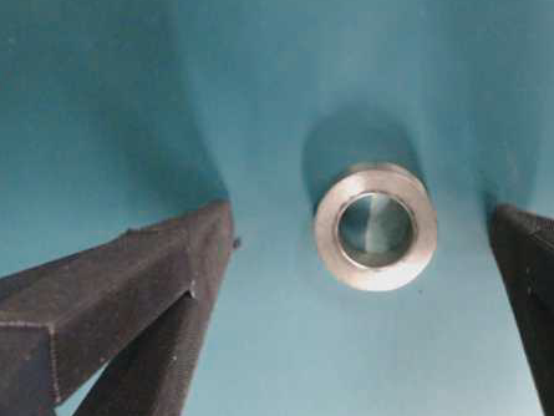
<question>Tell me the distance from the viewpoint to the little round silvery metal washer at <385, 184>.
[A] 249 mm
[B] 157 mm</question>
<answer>[B]</answer>
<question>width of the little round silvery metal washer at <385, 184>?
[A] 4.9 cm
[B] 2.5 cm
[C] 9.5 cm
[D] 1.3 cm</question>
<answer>[B]</answer>
